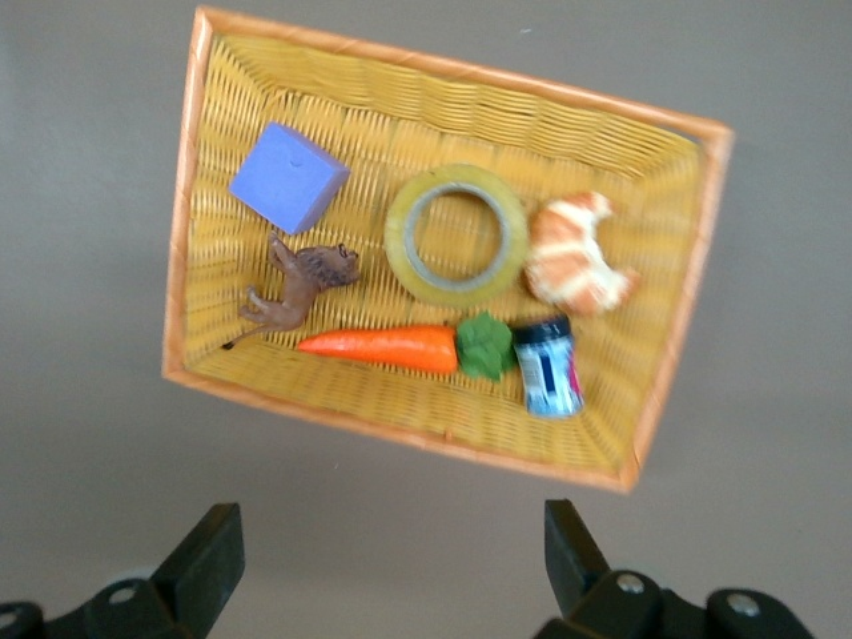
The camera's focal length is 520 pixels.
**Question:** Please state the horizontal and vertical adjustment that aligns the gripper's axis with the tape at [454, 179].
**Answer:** 3.2 cm to the right; 14.0 cm up.

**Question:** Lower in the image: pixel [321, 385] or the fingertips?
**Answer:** The fingertips.

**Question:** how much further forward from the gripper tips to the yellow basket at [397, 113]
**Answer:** Approximately 28.4 cm.

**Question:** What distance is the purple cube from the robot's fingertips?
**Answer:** Approximately 29.0 cm.

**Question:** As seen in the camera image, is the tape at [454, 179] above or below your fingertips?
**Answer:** Above.

